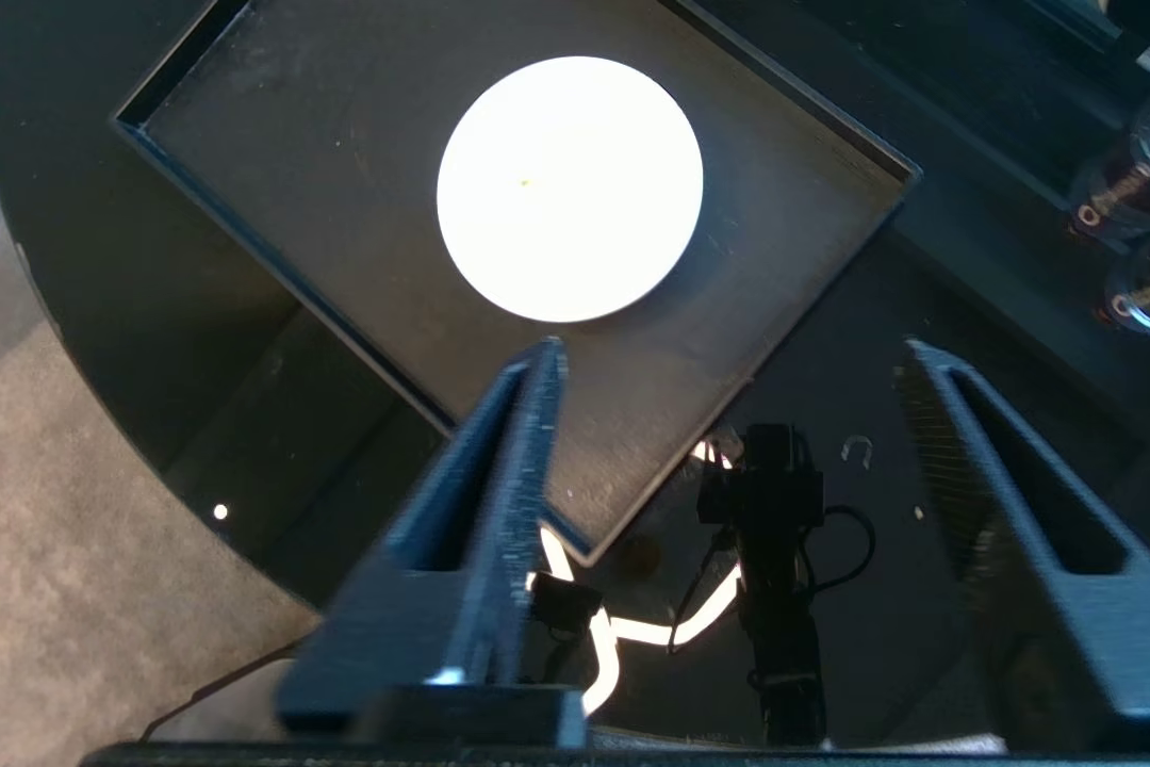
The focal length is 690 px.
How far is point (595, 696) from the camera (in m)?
0.342
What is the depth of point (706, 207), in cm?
35.4
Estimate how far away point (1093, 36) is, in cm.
34.8
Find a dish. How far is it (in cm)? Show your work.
Location: (571, 190)
Edge pixels: (569, 56), (569, 322)
Size in pixels = 322 - 56 = 266 px
True size ≈ 12.4 cm
Depth = focal length · true size / size in pixels = 690 · 12.4 / 266 = 32.2 cm
